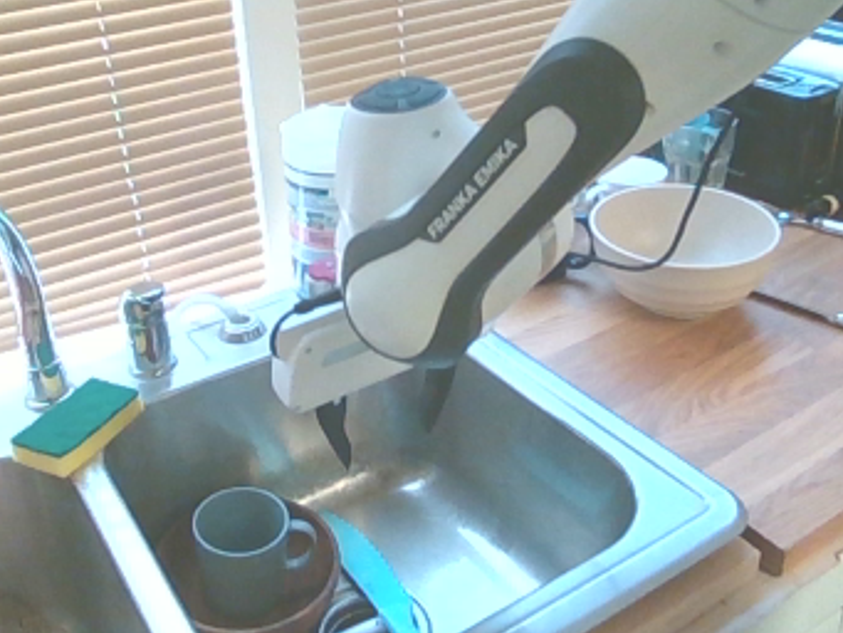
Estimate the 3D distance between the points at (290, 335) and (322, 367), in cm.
3.9
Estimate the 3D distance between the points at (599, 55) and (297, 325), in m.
0.35
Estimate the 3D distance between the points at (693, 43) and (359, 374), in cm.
41.1
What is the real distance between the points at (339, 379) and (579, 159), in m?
0.34
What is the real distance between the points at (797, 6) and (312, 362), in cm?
43.7
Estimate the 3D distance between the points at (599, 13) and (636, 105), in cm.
5.0
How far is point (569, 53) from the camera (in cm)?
48.9
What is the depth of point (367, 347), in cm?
77.1
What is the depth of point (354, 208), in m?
0.70
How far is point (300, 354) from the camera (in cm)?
73.5
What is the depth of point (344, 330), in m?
0.75
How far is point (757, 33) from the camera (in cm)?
46.7
